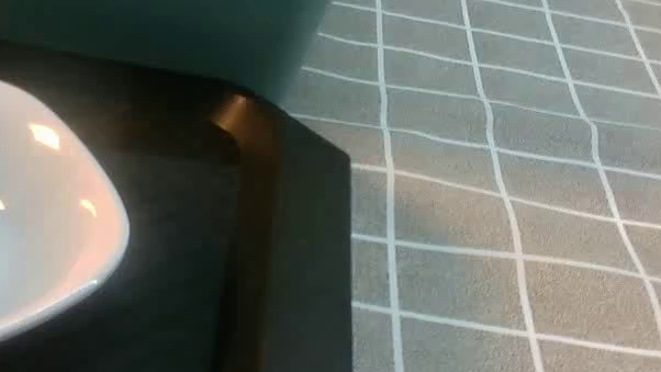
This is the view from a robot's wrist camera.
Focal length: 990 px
Q1. Please report the distance between the lens and point [582, 90].
A1. About 19.9 inches.

Q2. Quick one: depth of point [405, 59]?
A2. About 20.0 inches.

Q3. What's the z-distance of point [426, 78] from the camera?
A3. About 19.5 inches.

Q4. What distance is point [656, 90] from the camera at?
A4. About 20.4 inches.

Q5. Of point [428, 251] and point [302, 297], which lies nearer to the camera?
A5. Point [302, 297].

Q6. Tell me the distance between point [656, 90] and point [426, 78].
A6. About 4.8 inches.

